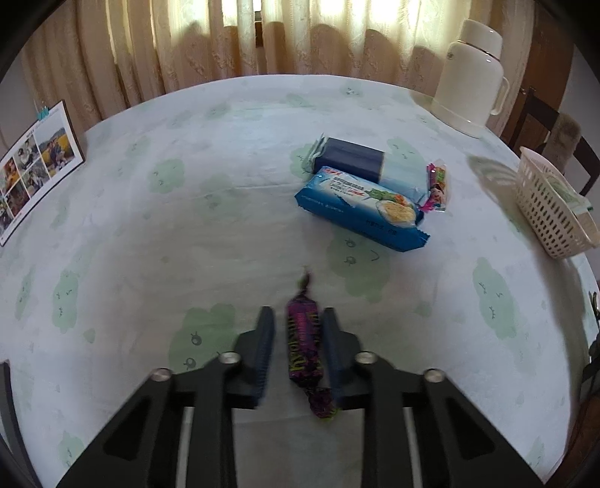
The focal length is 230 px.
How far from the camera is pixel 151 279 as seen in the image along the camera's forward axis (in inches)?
5.49

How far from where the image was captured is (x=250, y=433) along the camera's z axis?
0.092m

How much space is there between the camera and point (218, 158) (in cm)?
21.7

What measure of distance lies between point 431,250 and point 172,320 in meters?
0.191

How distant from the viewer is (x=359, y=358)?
0.254ft

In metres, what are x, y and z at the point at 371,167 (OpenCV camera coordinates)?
(0.064, -0.076, 0.187)

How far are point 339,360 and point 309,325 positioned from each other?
40mm

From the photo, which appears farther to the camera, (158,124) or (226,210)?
(158,124)

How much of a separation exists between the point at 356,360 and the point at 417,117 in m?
0.414

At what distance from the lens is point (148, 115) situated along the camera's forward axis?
295 millimetres

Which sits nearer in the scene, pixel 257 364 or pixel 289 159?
pixel 257 364

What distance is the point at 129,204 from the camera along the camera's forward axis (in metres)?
0.182

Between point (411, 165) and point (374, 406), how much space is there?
24.1 cm

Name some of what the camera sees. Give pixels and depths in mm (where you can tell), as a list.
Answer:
- pink plastic basket (551,210)
- white thermos jug (470,75)
- small colourful sachet (436,187): 179 mm
- purple wrapped candy (303,345): 110 mm
- light blue snack pack (359,208): 150 mm
- photo card (33,164)

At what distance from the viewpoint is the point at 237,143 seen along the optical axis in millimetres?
234

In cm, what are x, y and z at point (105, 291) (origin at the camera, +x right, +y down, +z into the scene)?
(-15.1, 3.0, 13.1)

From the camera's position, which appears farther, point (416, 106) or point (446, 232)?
point (416, 106)

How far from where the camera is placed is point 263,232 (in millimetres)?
164
